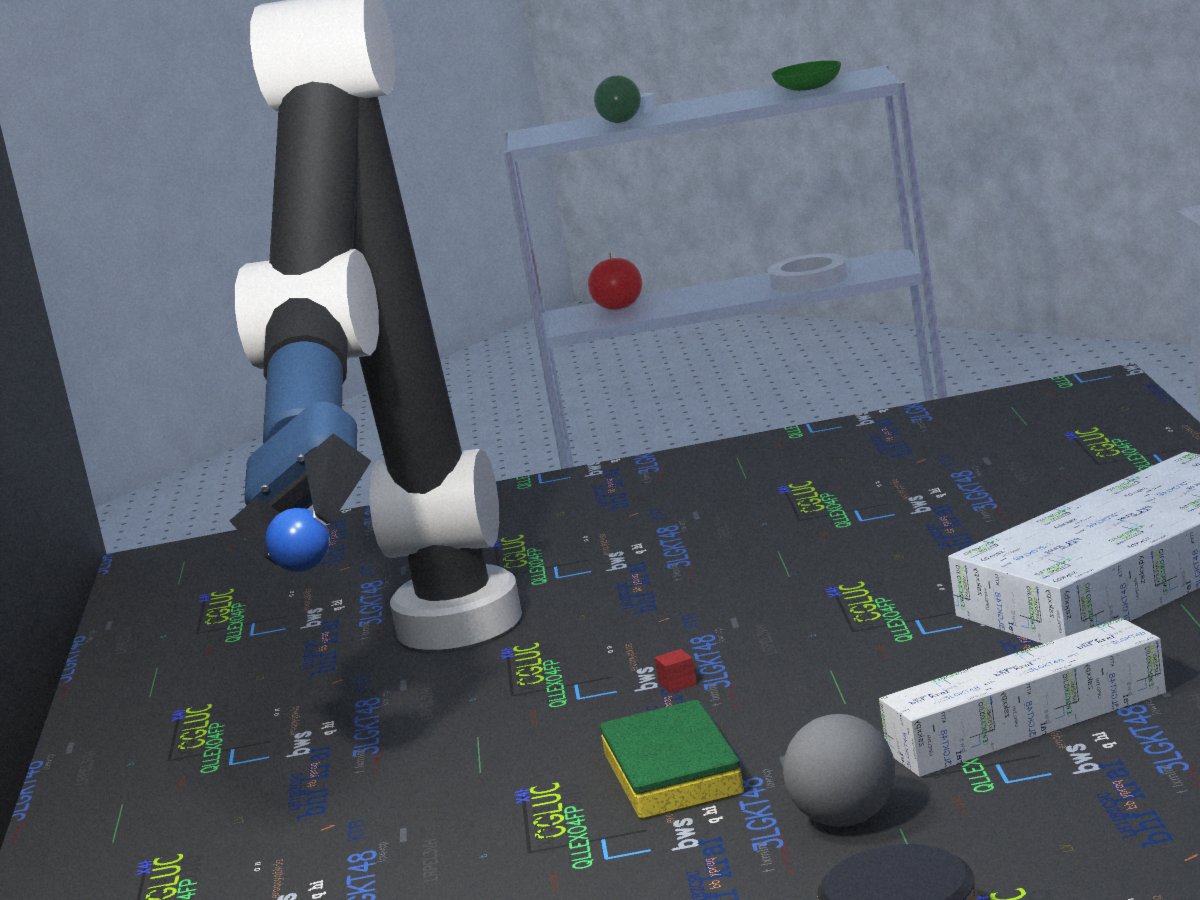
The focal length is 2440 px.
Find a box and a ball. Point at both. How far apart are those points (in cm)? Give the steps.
Box: at (1022, 696), depth ≈ 151.8 cm
Ball: at (297, 540), depth ≈ 149.5 cm
Offset in the image plane ≈ 45.9 cm
Depth offset = 151.8 - 149.5 = 2.3 cm
Straight-line distance = √(offset in the image plane² + depth offset²) = √(45.9² + 2.3²) = 46.0 cm
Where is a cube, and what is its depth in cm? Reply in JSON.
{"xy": [675, 671], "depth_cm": 168.8}
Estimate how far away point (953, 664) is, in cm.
165.6
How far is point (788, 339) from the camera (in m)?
5.336
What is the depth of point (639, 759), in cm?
154.1
